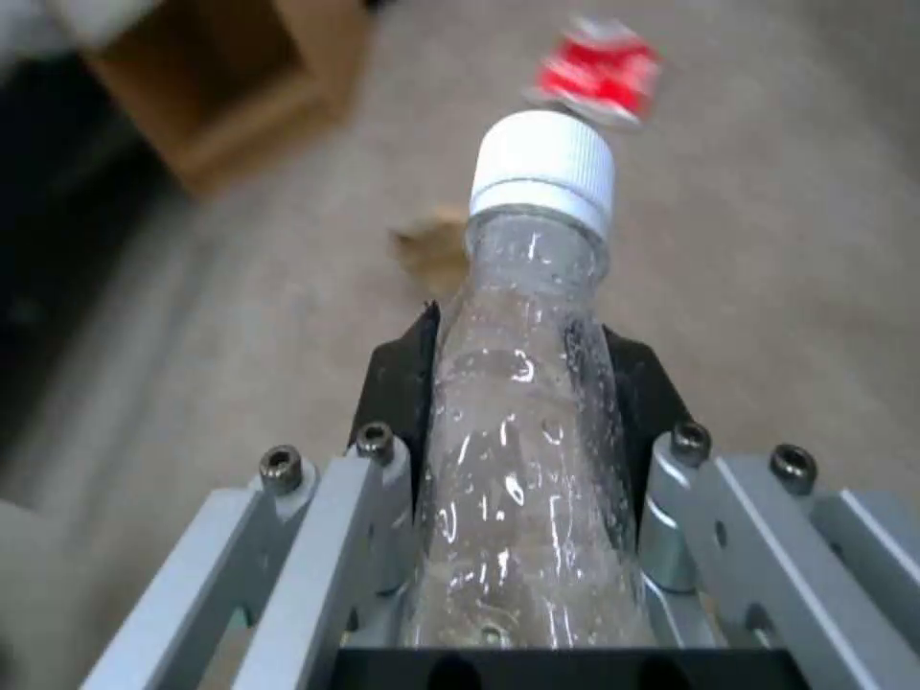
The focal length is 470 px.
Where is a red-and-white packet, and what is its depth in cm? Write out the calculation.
Pixel: (602, 73)
Edge pixels: (553, 54), (655, 87)
Span in the image = √((655 - 553)² + (87 - 54)²) = 107 px
Actual span ≈ 14.3 cm
Depth = focal length · actual span / span in the image = 470 · 14.3 / 107 = 62.8 cm
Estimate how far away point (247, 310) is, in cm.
71.5
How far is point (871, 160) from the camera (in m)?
0.395
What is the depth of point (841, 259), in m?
0.365
